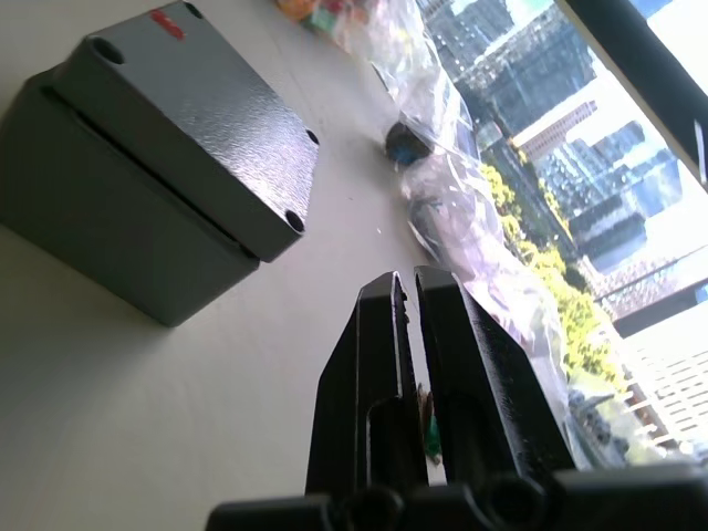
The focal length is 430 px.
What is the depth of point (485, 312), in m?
0.077
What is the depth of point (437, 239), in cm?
38.9
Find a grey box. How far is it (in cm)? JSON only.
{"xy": [158, 166], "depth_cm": 10.4}
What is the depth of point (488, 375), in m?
0.065
